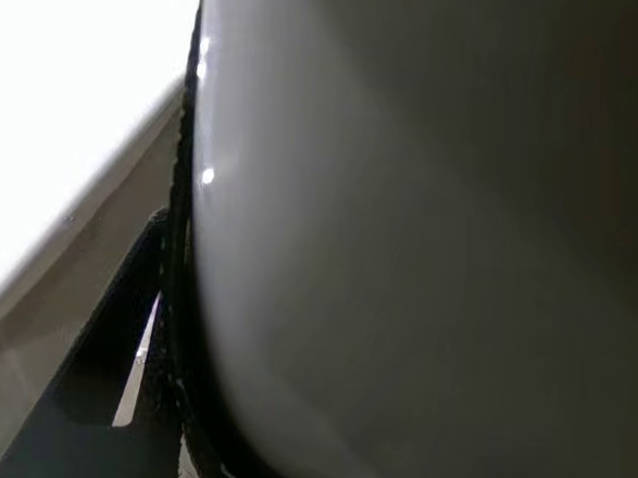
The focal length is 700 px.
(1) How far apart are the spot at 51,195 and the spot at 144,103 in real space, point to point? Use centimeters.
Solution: 4.7 cm.
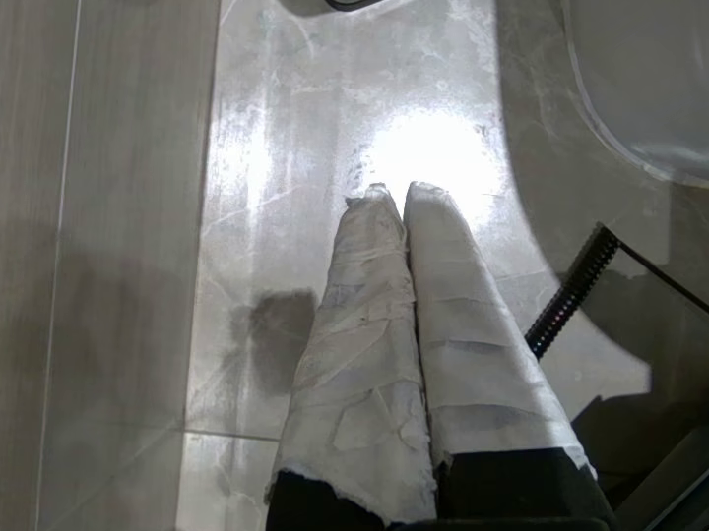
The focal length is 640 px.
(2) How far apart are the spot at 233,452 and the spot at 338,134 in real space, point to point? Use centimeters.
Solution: 32.9 cm.
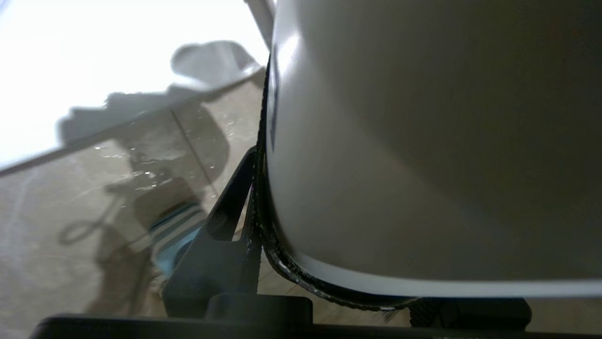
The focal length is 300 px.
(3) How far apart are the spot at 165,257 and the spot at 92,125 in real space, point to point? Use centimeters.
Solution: 33.3 cm.
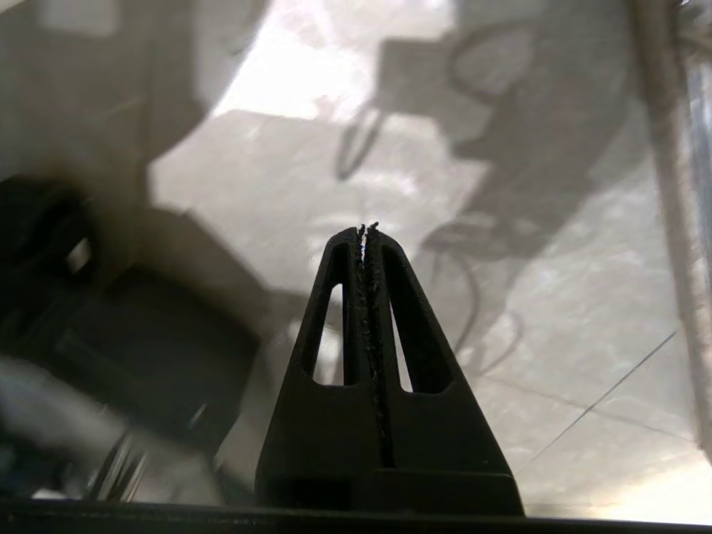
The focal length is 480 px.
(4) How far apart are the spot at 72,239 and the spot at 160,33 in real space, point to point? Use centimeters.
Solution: 22.7 cm.
